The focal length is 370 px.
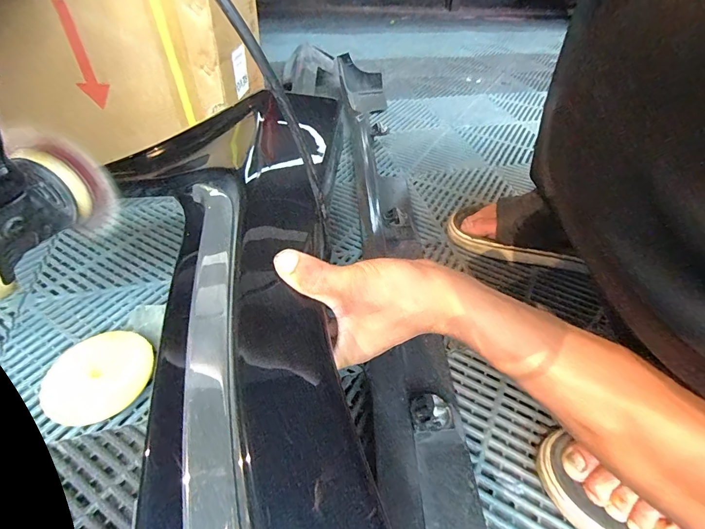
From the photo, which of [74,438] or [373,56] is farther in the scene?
[373,56]

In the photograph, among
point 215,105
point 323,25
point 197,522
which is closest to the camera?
point 197,522

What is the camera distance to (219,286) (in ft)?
0.846

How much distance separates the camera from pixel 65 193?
0.349 meters

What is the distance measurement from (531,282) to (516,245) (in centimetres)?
5.8

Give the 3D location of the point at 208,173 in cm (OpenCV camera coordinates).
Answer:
(-13.5, -8.6, 34.5)

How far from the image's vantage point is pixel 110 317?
460 millimetres

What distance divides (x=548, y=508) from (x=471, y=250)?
0.338 m

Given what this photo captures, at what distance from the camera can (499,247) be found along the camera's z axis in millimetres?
547

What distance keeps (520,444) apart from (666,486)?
0.180 metres

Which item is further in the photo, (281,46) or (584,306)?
(281,46)

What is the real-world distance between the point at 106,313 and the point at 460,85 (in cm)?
109.2

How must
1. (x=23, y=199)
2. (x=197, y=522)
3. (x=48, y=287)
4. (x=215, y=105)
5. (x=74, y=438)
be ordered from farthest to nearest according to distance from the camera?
(x=215, y=105)
(x=48, y=287)
(x=74, y=438)
(x=23, y=199)
(x=197, y=522)

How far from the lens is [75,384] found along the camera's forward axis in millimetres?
367

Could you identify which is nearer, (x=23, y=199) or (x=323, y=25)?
(x=23, y=199)

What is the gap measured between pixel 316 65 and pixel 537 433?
0.963 meters

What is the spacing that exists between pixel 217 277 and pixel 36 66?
554 mm

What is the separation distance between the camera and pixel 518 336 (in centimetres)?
23.2

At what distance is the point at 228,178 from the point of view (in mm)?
333

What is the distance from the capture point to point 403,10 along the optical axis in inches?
72.43

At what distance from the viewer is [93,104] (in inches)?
24.08

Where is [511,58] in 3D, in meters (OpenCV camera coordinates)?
(0.582, -0.755, 1.340)

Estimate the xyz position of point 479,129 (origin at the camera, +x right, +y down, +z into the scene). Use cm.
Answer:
(31.0, -33.2, 89.5)
